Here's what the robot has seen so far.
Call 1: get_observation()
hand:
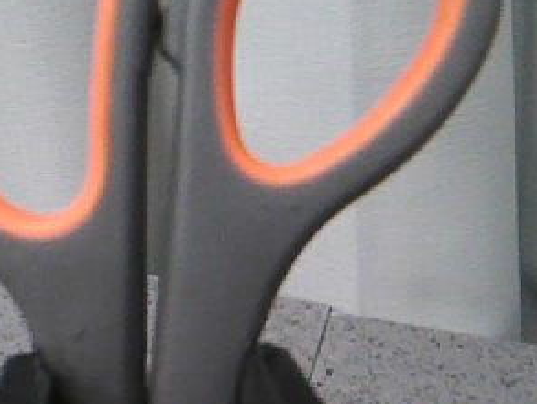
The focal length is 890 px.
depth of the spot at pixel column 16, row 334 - 13.5 inches.
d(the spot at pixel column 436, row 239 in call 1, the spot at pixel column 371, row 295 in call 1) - 1.3 inches.
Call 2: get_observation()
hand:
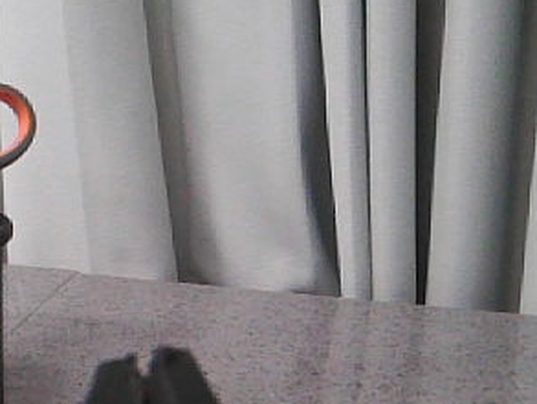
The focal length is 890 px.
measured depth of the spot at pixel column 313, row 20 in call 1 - 12.2 inches.
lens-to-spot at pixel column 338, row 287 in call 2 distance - 25.9 inches.
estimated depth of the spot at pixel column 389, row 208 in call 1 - 13.4 inches.
